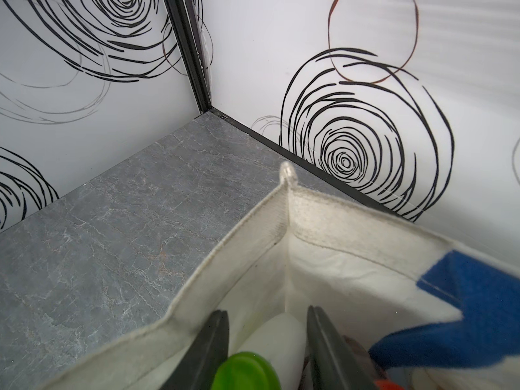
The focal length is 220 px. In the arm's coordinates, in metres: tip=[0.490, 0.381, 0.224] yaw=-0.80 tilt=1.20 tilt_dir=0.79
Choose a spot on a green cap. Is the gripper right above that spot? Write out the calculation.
Green cap: at (248, 370)
Going straight down, the gripper lands at: (279, 373)
Error right in the image ≈ -0.006 m
Error up in the image ≈ -0.018 m
Image right, in the arm's axes = (cos(yaw), sin(yaw)) = (cos(-0.80), sin(-0.80)) = (0.697, -0.717)
Image up, in the arm's axes = (-sin(yaw), cos(yaw)) = (0.717, 0.697)
Move = error right * image right + error up * image up = -0.006 * (0.697, -0.717) + (-0.018) * (0.717, 0.697) = (-0.017, -0.008) m
Target = tip + move = (0.490, 0.381) + (-0.017, -0.008) = (0.473, 0.373) m
Distance to move = sqrt((-0.017)^2 + (-0.008)^2) = 0.019 m
Lined up (within 0.02 m)? 0.019 < 0.02, so yes
